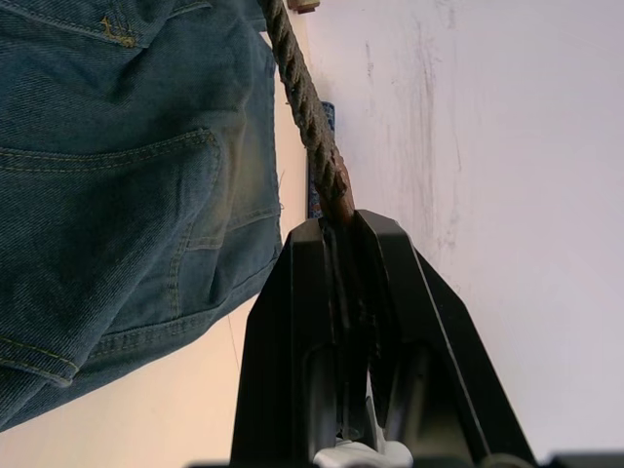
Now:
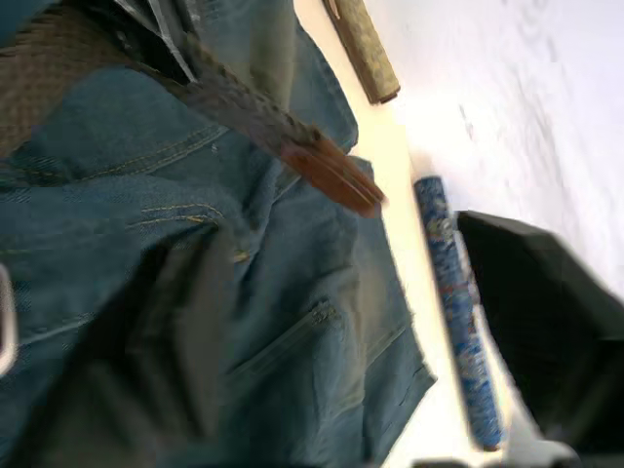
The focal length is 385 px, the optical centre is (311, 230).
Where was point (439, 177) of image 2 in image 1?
[333, 106]
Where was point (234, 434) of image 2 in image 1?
[85, 205]
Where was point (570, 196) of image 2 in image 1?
[433, 152]
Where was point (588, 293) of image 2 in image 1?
on the gripper
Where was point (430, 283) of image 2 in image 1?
[302, 197]
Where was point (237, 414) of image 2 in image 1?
[91, 190]
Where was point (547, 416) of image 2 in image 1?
on the gripper
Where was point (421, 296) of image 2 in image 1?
[292, 204]
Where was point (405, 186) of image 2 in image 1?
hidden
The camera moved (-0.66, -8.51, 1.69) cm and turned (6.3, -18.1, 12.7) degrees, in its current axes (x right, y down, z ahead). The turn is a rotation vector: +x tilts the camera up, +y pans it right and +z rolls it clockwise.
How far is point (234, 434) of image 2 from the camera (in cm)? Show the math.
In image 1: (85, 205)
Lens distortion: small
Corrected for the turn = (85, 205) rotated by (-6.3, 18.1, -12.7) degrees = (230, 280)
Parallax in y = 280 - 434 = -154 px
Pixels from centre = 280 - 230 = 50 px
Depth = (focal length * move down - pixels from centre * move ahead) / parallax = (385 * (-8.51) - 50 * 1.69) / (-154) = (-3276.35 - 84.5) / (-154) = -3360.85 / (-154) = 21.8 cm
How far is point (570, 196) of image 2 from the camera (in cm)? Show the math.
In image 1: (433, 152)
Lens distortion: small
Corrected for the turn = (433, 152) rotated by (-6.3, 18.1, -12.7) degrees = (562, 143)
Parallax in y = 143 - 196 = -53 px
Pixels from centre = 143 - 230 = -87 px
Depth = (focal length * move down - pixels from centre * move ahead) / parallax = (385 * (-8.51) - (-87) * 1.69) / (-53) = (-3276.35 - (-147.03)) / (-53) = -3129.32 / (-53) = 59.0 cm
